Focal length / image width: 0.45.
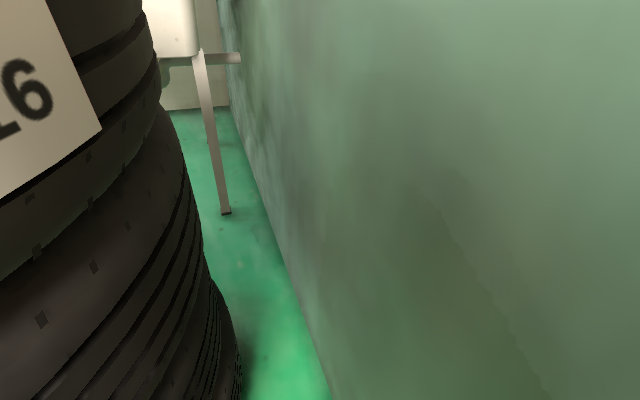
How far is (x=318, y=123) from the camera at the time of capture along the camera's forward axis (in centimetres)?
42.6

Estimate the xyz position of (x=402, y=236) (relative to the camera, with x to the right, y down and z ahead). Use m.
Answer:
(0.076, 0.034, 0.276)

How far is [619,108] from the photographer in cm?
11.6

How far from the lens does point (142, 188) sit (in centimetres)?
23.3

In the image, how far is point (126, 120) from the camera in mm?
187

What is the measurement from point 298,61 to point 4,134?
0.40 meters

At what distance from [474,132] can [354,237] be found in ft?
0.73

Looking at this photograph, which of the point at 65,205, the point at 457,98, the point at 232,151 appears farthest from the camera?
the point at 232,151

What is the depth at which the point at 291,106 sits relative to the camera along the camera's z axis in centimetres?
53.7

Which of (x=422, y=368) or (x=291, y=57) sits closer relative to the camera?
(x=422, y=368)

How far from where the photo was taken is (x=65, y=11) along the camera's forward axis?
0.448ft

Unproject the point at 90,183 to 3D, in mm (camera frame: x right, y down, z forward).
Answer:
(-124, -9, 162)

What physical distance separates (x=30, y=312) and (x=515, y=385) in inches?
11.03

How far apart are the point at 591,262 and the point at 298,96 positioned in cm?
43.5

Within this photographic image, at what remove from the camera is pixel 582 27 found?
0.401 ft

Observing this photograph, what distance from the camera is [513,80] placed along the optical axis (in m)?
0.15

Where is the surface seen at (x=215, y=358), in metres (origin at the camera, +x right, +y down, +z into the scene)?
(-0.157, 0.238, 0.449)

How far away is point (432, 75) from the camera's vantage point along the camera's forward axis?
205 millimetres

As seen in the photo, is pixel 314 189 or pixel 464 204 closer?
pixel 464 204

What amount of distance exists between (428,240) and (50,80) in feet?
0.81

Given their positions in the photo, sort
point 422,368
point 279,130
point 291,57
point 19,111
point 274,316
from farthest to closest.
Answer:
point 274,316, point 279,130, point 291,57, point 422,368, point 19,111

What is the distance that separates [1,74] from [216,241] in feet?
2.94

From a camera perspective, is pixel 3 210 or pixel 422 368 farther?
pixel 422 368
